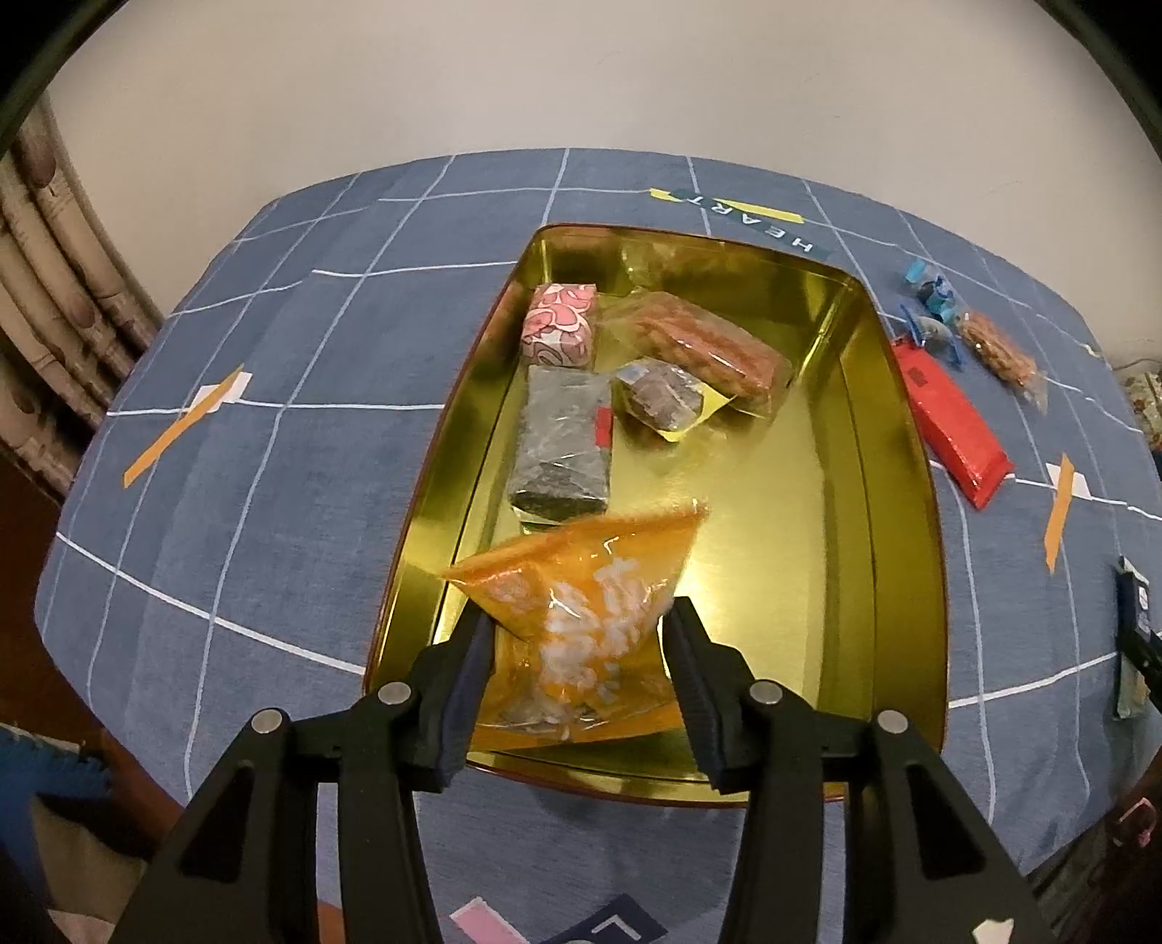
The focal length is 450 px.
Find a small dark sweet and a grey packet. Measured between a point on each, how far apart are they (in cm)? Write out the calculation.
Small dark sweet: at (665, 396), depth ≈ 17.5 cm
Grey packet: at (567, 444), depth ≈ 16.1 cm
Gap in the image plane ≈ 4.4 cm
Depth gap = 17.5 − 16.1 = 1.4 cm
Total distance = √(gap in the image plane² + depth gap²) = √(4.4² + 1.4²) = 4.6 cm
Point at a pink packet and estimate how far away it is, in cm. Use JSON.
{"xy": [560, 335], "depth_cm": 19.4}
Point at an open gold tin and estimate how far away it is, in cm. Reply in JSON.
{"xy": [894, 582], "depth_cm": 14.2}
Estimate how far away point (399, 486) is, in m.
0.188
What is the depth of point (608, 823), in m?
0.124
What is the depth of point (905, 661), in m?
0.121
